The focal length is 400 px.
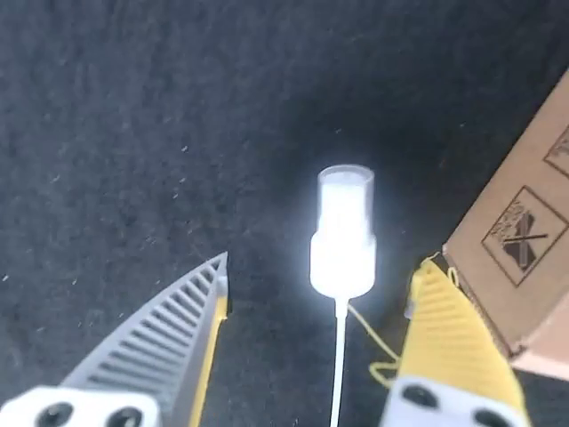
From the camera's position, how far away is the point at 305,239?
145 millimetres

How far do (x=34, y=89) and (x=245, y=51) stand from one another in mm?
63

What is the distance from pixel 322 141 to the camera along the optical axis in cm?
12.6

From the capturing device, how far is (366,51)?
11.4 cm

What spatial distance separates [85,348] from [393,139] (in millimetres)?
150

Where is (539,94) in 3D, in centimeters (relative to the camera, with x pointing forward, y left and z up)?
(11.9, -7.7, 3.3)

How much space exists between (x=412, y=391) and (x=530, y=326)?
42mm

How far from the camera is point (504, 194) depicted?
12.2 centimetres

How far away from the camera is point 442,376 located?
0.082m

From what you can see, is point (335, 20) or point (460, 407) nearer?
point (460, 407)

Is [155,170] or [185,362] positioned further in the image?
[155,170]

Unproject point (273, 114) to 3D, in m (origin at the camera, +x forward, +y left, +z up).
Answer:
(0.122, 0.000, 0.029)

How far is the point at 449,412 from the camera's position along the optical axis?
0.072 m

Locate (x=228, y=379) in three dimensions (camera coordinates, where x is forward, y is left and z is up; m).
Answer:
(0.182, 0.021, -0.076)

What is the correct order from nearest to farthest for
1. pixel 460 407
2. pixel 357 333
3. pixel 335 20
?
pixel 460 407 < pixel 335 20 < pixel 357 333

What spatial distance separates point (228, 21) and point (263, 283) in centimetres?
9.1

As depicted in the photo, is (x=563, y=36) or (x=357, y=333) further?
(x=357, y=333)

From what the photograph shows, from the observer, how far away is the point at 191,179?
133 mm

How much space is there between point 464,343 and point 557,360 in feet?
0.093

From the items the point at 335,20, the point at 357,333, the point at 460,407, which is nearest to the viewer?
the point at 460,407

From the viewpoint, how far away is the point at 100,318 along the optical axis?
6.46 inches

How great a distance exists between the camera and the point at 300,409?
7.61 inches

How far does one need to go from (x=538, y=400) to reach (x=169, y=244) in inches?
7.34
